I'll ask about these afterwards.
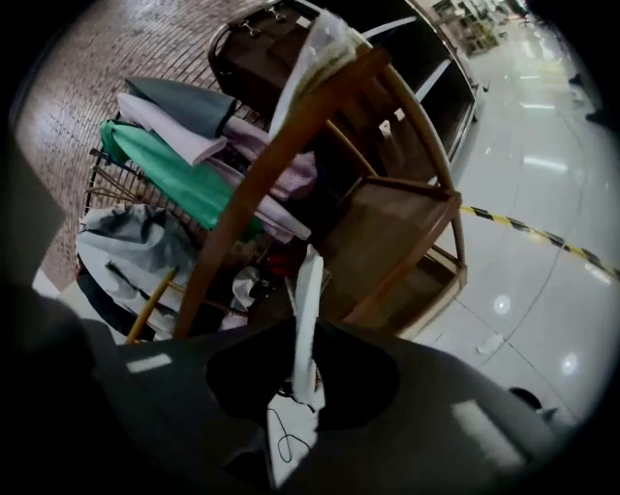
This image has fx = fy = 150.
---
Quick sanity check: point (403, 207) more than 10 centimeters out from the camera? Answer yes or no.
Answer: yes
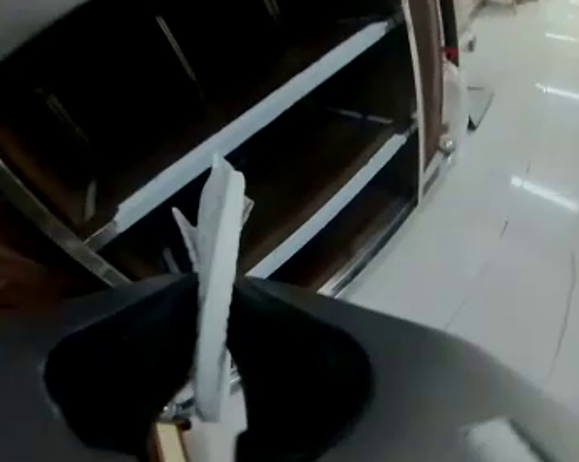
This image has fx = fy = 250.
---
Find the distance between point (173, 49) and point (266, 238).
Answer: 56.1 centimeters
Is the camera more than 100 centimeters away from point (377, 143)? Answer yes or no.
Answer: no
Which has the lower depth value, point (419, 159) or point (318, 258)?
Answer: point (419, 159)
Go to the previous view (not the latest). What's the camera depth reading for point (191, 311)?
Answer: 14.6 centimeters
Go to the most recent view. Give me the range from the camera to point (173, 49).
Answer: 50.5 centimeters
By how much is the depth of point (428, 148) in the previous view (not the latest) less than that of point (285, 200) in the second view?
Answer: 48.9 centimeters
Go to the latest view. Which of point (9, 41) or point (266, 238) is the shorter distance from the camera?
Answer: point (9, 41)
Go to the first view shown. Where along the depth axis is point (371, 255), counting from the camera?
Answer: 27.8 centimeters
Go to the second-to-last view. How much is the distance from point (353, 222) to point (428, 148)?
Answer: 25.5 centimeters
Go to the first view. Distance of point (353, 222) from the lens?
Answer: 38.7 centimeters
